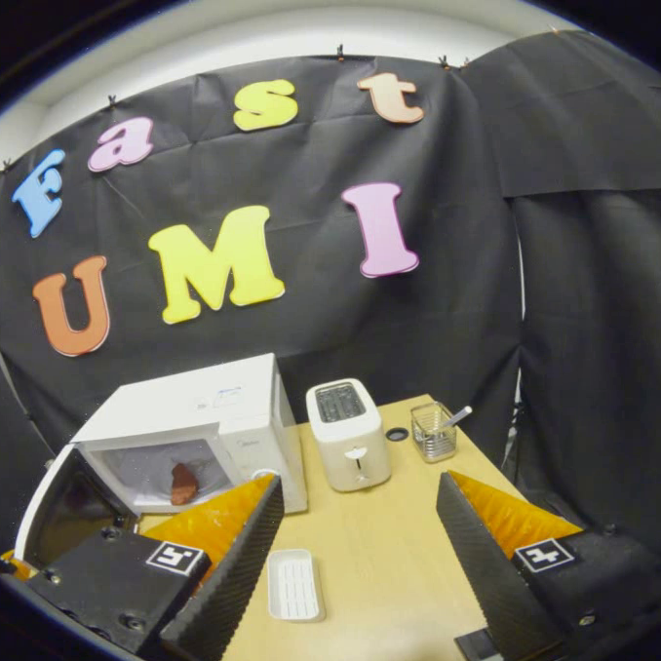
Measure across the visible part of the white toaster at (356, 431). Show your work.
Actual size ≈ 11.5 cm
Edge pixels: (317, 443), (381, 425)
Size in the image = √((381 − 317)² + (443 − 425)²) = 66 px
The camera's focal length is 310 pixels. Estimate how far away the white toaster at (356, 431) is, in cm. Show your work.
Depth = focal length × actual size ÷ size in the image = 310 × 11.5 ÷ 66 = 54.0 cm
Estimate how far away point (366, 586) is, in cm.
34.3
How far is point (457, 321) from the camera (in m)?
0.930
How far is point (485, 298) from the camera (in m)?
0.915
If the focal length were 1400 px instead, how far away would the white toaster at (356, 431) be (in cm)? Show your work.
Depth = focal length × actual size ÷ size in the image = 1400 × 11.5 ÷ 66 = 243.9 cm
